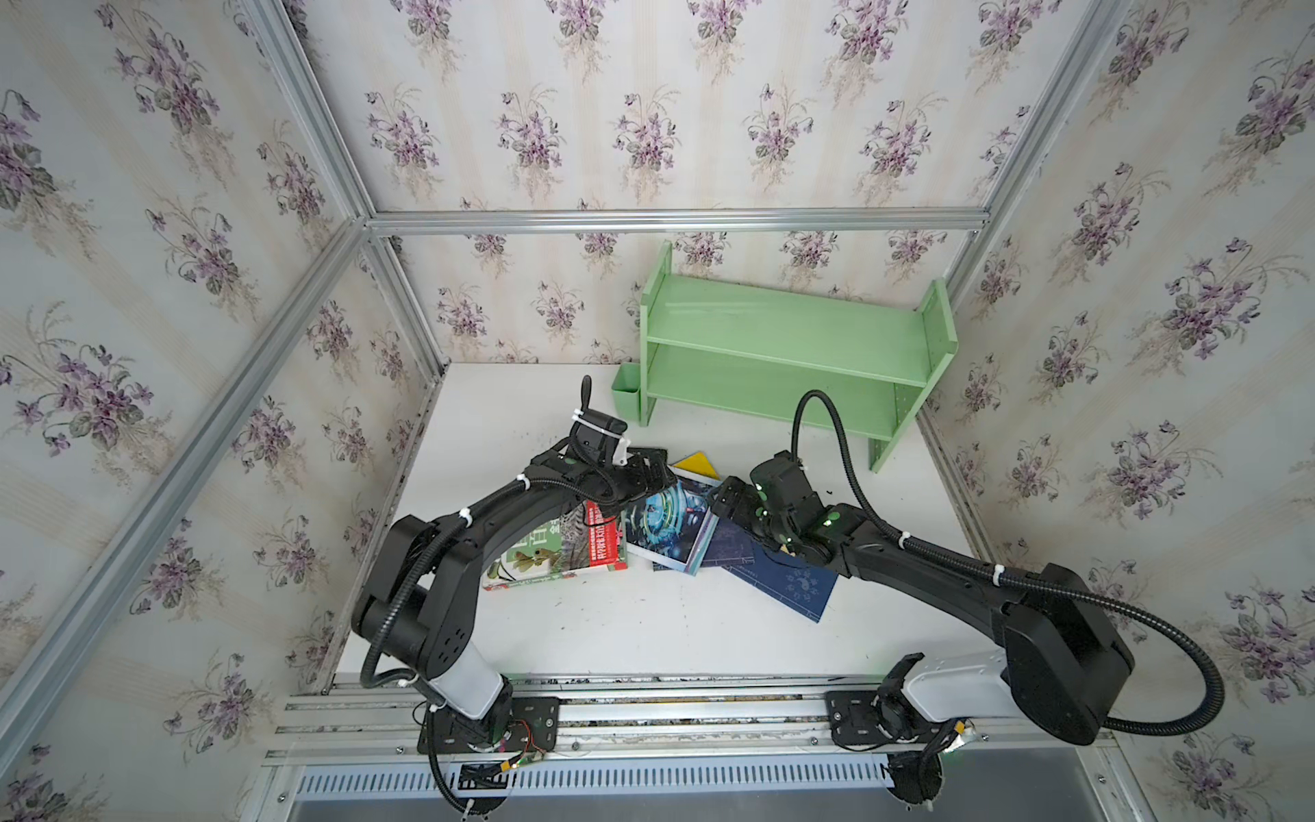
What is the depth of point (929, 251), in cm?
106.6
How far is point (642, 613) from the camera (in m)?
0.863
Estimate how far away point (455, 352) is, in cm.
123.7
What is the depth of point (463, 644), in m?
0.483
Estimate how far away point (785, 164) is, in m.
0.950
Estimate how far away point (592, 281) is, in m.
1.129
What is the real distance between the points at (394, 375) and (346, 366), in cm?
16.0
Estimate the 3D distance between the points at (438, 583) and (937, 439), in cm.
111.4
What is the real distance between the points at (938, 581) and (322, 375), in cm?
98.2
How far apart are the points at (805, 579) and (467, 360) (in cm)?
93.5
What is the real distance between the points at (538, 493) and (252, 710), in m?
0.546
